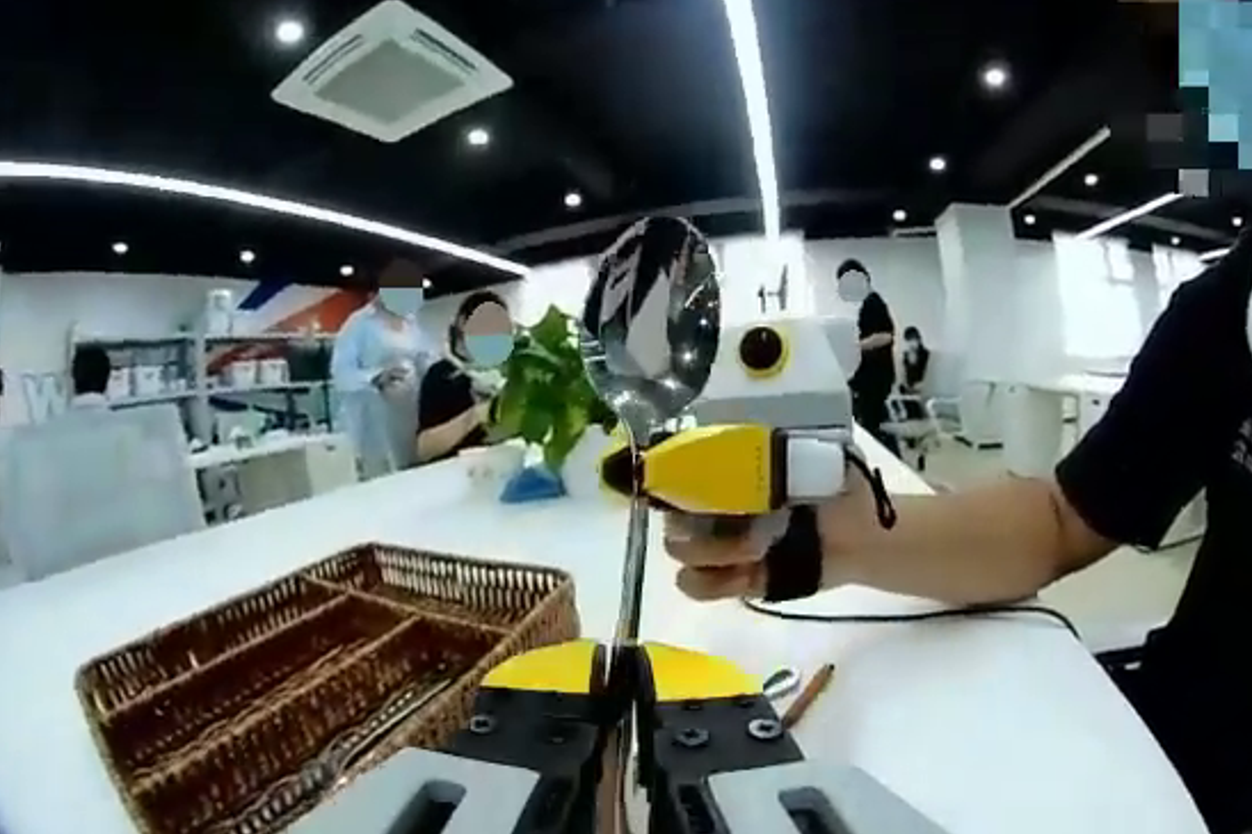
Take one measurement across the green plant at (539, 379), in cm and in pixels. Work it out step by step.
True span ≈ 16.6 cm
Endpoints: (515, 350), (582, 431)
Apparent span = √((582 - 515)² + (431 - 350)²) = 105 px
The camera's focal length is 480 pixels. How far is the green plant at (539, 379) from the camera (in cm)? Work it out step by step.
Distance from the camera = focal length · true span / apparent span = 480 · 16.6 / 105 = 75.9 cm
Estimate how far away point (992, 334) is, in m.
3.35
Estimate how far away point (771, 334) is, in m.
0.23
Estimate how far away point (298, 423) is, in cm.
380.5
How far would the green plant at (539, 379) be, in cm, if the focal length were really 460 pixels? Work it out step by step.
Distance from the camera = focal length · true span / apparent span = 460 · 16.6 / 105 = 72.7 cm
